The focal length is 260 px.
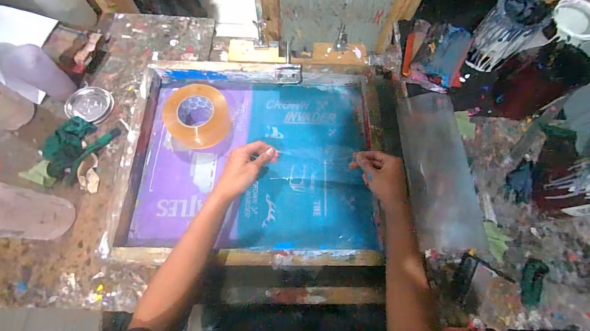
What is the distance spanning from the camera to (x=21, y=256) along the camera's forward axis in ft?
1.654

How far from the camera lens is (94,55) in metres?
0.610

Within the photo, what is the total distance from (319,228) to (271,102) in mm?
317

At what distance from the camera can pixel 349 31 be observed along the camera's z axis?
70.6cm

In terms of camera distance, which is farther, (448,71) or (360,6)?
(360,6)

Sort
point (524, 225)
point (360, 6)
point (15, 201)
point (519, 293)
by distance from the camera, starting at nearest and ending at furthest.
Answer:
point (15, 201) → point (519, 293) → point (524, 225) → point (360, 6)

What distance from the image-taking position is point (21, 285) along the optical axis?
490mm

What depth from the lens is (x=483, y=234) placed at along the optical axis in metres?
0.502

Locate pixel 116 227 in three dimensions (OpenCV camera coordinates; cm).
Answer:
(-33.7, 11.8, 48.6)

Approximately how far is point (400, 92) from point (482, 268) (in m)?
0.415

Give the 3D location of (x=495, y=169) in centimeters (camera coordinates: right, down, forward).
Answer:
(44.7, 0.8, 57.5)

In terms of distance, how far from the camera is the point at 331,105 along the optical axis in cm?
61.7

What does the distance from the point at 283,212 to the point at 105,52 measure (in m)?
0.583

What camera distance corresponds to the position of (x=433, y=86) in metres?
0.628

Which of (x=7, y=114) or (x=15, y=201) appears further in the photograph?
(x=7, y=114)

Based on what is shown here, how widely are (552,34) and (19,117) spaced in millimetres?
1170

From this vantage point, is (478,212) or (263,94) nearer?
(478,212)

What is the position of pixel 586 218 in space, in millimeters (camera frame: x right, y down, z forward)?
(607, 111, 537)

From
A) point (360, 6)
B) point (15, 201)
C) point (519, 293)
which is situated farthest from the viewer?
point (360, 6)

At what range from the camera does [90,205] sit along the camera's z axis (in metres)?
0.533

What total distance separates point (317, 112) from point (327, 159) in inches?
4.81

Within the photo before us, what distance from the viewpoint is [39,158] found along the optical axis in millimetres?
565

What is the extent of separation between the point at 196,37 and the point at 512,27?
738 millimetres
